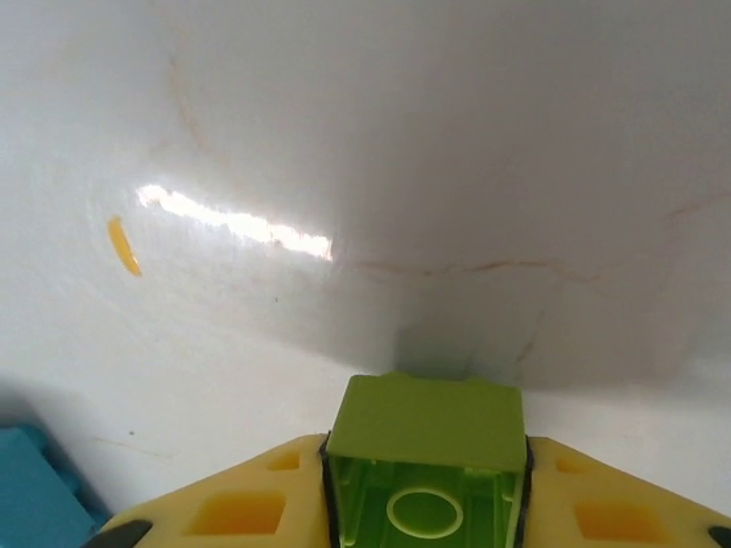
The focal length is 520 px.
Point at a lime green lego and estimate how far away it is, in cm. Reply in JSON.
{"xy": [426, 453], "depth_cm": 8.2}
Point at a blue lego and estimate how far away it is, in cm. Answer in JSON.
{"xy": [48, 515], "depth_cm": 12.7}
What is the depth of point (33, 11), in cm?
8.2
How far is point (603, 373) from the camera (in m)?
0.10
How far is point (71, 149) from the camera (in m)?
0.09
